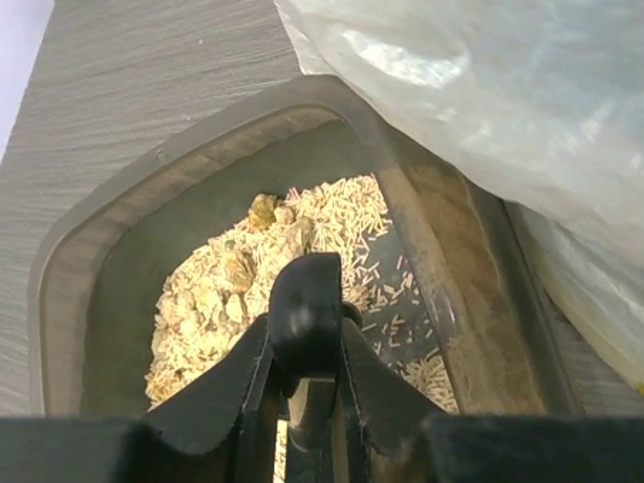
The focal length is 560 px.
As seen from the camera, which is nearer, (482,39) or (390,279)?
(482,39)

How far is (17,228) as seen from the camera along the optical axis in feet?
1.740

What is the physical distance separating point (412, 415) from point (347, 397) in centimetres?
1.3

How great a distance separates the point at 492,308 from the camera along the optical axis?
18.3 cm

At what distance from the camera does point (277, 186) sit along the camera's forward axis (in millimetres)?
322

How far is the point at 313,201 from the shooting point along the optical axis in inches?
12.78

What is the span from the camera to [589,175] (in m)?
0.114

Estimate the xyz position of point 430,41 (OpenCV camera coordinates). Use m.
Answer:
(0.020, -0.036, 0.102)

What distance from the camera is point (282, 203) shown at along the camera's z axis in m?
0.330

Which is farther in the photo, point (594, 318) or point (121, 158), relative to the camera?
point (121, 158)

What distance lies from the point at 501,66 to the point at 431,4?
0.018 m

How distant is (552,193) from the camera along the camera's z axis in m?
0.118

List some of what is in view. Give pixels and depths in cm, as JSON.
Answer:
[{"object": "scoop handle", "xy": [309, 313], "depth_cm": 10.9}]

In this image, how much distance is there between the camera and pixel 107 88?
0.520 m

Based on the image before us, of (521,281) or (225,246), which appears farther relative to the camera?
(225,246)

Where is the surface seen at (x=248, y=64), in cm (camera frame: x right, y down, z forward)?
(-5.6, -13.3, 42.5)

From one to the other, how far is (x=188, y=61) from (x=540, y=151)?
0.407 m
